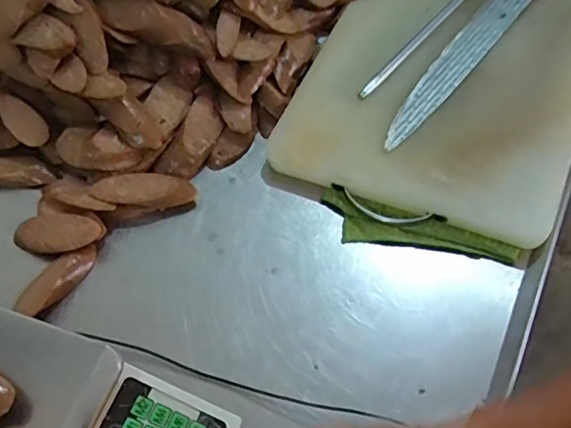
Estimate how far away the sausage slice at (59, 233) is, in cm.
57.7
